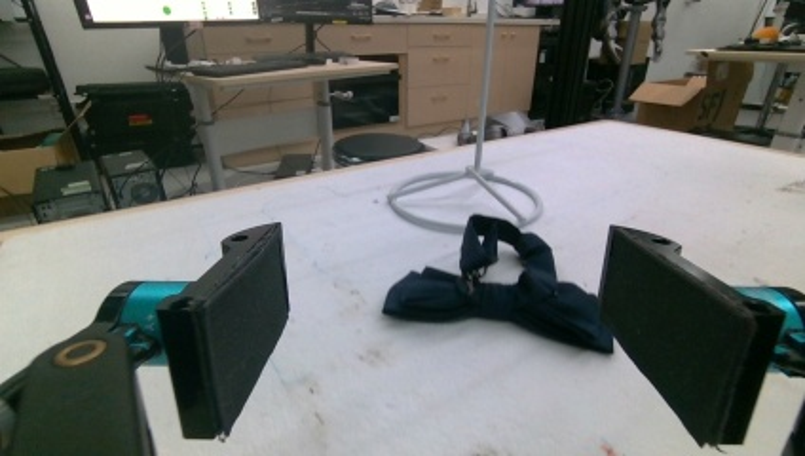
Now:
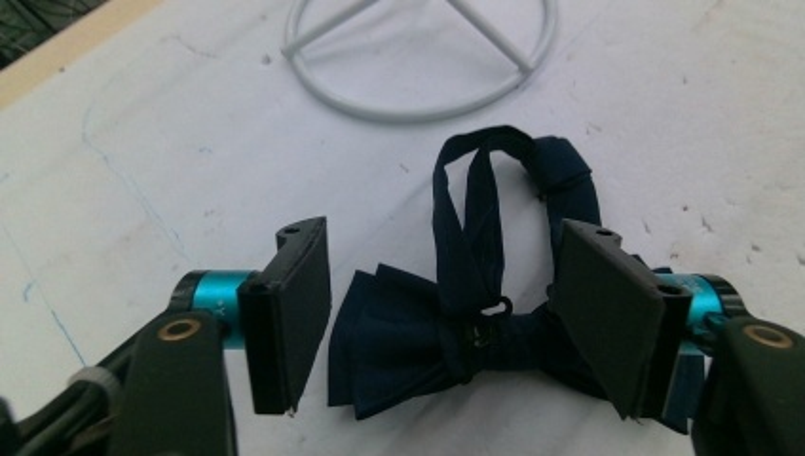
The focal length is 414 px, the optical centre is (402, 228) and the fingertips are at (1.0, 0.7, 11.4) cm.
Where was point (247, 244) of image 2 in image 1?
[347, 257]
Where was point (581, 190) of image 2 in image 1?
[545, 256]
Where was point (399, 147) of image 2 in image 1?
[445, 238]
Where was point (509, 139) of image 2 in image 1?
[507, 227]
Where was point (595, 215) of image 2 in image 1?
[552, 267]
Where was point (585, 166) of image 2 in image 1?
[549, 246]
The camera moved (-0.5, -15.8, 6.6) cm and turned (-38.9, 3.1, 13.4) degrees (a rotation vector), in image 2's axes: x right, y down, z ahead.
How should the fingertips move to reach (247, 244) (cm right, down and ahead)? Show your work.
In image 1: (347, 257)
Lens distortion: small
With the camera's turn undone = (347, 257) rotated by (38.9, -3.1, -13.4) degrees = (281, -39)
Shift in y = -39 - 244 = -283 px
Pixels from centre = -39 - 228 = -267 px
Depth = (focal length × move down - pixels from centre × move ahead) / shift = (414 × (-15.8) - (-267) × 6.6) / (-283) = (-6541.2 - (-1762.2)) / (-283) = -4779 / (-283) = 16.9 cm
Right of the camera = (x - centre x) × depth / focal length = (247 - 402) × 16.9 / 414 = -6.3 cm
Down from the camera = (y - centre y) × depth / focal length = (244 - 228) × 16.9 / 414 = 0.7 cm
Offset = (right, down, depth) - fingertips = (-6.3, 0.7, 16.9) - (1.0, 0.7, 11.4) = (-7.3, 0.0, 5.5) cm
Would closing now pinch that exact spot? no
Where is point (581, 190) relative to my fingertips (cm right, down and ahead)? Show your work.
In image 1: (545, 256)
Lens distortion: small
With the camera's turn undone = (545, 256) rotated by (38.9, -3.1, -13.4) degrees = (516, -101)
Shift in y = -101 - 190 = -291 px
Pixels from centre = -101 - 228 = -329 px
Depth = (focal length × move down - pixels from centre × move ahead) / shift = (414 × (-15.8) - (-329) × 6.6) / (-291) = (-6541.2 - (-2171.4)) / (-291) = -4369.8 / (-291) = 15.0 cm
Right of the camera = (x - centre x) × depth / focal length = (581 - 402) × 15.0 / 414 = 6.5 cm
Down from the camera = (y - centre y) × depth / focal length = (190 - 228) × 15.0 / 414 = -1.4 cm
Offset = (right, down, depth) - fingertips = (6.5, -1.4, 15.0) - (1.0, 0.7, 11.4) = (5.5, -2.1, 3.6) cm
Would closing now pinch that exact spot? no
